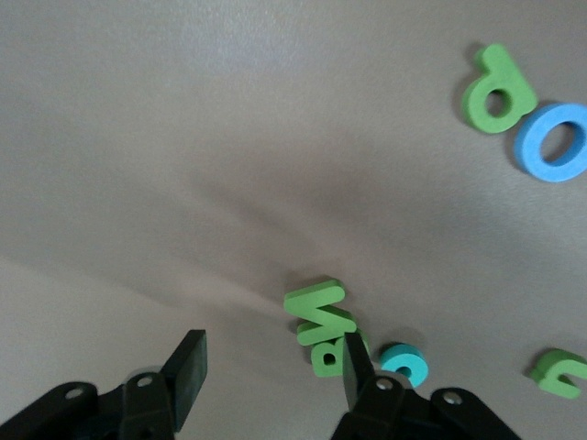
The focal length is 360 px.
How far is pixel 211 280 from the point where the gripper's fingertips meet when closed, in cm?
5.0

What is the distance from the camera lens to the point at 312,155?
0.159 meters

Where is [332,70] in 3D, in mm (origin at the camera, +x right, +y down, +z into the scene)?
(15, -64, 146)

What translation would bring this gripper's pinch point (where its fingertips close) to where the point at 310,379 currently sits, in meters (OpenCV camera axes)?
(0.018, 0.026, 0.037)

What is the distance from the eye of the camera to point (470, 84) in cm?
14.6

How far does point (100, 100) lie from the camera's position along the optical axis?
0.151 metres

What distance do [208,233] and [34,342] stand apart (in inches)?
4.79

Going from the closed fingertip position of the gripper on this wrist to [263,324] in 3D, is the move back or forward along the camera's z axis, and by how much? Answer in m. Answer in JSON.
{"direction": "forward", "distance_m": 0.025}

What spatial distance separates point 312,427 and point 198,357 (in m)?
0.108

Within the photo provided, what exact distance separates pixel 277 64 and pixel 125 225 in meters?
0.103

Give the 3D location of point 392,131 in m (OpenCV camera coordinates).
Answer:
(0.042, -0.040, 0.155)

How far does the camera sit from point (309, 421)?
21.1cm

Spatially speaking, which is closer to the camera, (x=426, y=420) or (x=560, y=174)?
(x=426, y=420)

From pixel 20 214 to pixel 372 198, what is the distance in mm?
169

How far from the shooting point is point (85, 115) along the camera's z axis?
0.503 feet

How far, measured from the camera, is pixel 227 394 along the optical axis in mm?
206

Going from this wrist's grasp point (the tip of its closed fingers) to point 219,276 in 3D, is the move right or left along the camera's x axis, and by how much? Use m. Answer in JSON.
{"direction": "left", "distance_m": 0.029}

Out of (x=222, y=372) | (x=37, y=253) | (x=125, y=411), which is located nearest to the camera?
(x=125, y=411)

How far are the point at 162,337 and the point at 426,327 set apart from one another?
0.143 meters

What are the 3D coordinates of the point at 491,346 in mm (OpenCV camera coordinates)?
(106, 67, 192)

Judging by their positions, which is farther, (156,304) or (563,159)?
(156,304)

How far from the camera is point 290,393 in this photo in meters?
0.205

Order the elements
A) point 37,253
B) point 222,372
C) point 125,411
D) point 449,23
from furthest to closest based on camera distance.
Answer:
1. point 222,372
2. point 37,253
3. point 449,23
4. point 125,411

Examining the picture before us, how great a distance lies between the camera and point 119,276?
0.593ft

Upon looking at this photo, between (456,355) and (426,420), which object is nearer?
(426,420)

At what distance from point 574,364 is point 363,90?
18.1cm

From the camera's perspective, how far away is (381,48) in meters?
0.143
